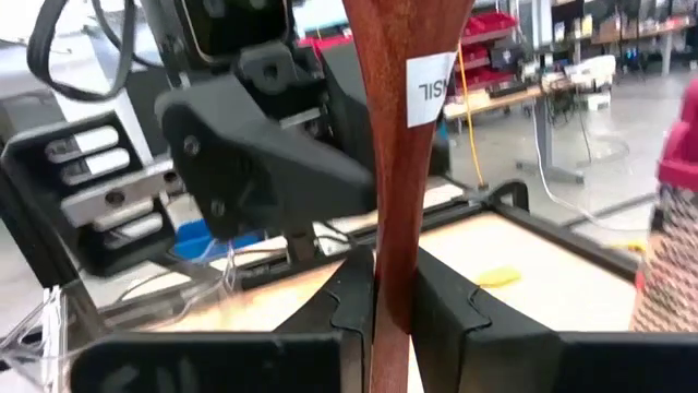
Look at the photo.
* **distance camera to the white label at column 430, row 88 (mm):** 68
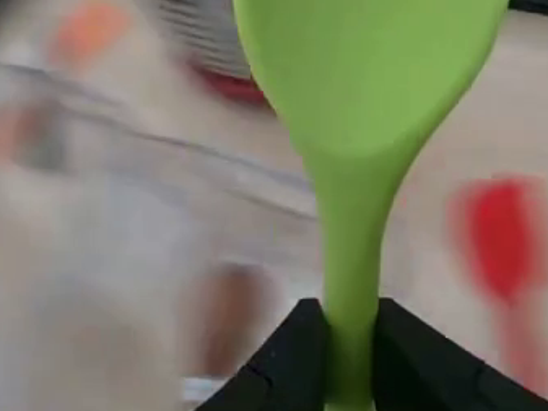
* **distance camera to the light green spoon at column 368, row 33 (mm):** 86
